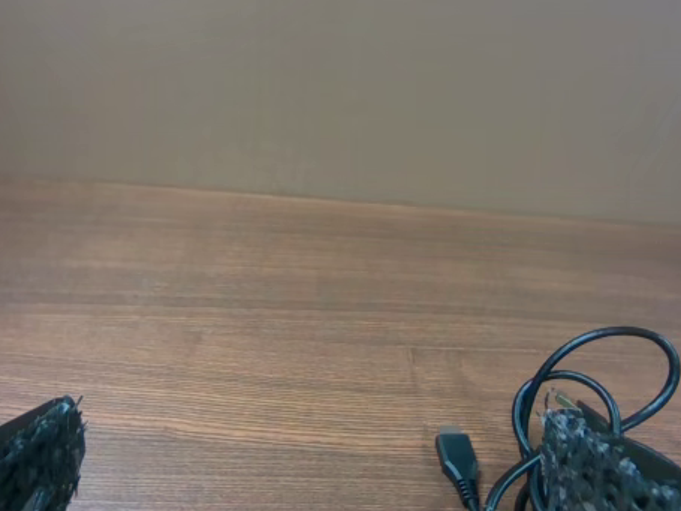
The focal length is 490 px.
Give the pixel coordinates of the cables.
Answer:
[575, 388]

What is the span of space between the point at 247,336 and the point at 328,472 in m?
0.132

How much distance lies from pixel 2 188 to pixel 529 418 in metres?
0.603

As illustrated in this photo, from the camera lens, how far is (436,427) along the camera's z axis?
1.039 feet

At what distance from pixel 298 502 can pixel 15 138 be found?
0.563 m

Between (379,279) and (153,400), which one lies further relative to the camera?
(379,279)

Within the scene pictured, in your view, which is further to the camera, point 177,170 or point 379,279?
point 177,170

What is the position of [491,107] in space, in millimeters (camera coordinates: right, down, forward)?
(175, -172, 571)

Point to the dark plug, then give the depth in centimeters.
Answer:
(458, 457), 28.5 centimeters

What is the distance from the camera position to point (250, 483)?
267 millimetres

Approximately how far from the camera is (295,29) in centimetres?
52.7

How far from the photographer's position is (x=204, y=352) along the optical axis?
1.159ft

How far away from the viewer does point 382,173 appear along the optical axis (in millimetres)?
609

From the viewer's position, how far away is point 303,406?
0.319 metres

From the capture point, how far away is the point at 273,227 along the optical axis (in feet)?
1.756

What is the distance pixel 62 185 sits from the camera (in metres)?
0.580

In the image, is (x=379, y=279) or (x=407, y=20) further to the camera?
(x=407, y=20)

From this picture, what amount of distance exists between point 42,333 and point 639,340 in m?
0.483

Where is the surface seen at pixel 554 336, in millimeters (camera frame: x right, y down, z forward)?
(180, 68, 415)
